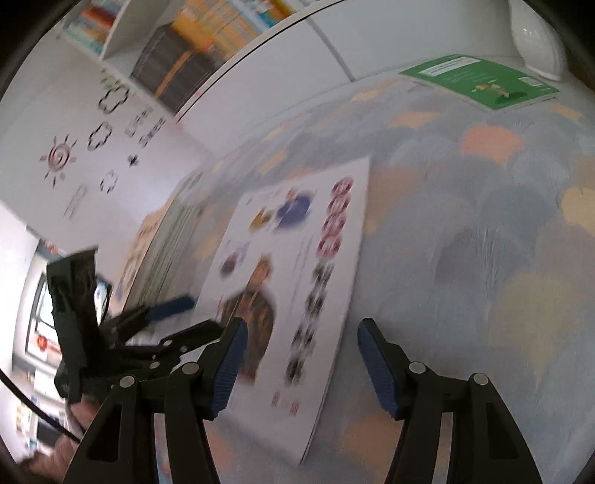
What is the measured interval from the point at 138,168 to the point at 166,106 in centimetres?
122.0

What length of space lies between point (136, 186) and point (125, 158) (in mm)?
255

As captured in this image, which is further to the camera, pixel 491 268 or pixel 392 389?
pixel 491 268

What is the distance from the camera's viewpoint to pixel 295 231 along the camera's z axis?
224 millimetres

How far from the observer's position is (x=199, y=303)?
0.867 feet

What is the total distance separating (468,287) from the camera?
0.109 meters

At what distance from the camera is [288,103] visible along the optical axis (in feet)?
1.298

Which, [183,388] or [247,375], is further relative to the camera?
[247,375]

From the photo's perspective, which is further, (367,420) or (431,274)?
(431,274)

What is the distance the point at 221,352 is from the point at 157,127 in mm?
2041

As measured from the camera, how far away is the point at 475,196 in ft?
0.420

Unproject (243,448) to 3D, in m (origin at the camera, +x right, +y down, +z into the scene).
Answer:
(-0.046, 0.153, 0.135)

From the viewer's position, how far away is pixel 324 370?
0.139 m

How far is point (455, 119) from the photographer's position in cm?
16.9

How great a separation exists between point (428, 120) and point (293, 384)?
295 millimetres

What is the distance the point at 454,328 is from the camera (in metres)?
0.103

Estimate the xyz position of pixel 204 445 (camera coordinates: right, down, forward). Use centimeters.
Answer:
(-2.6, 5.0, 4.2)
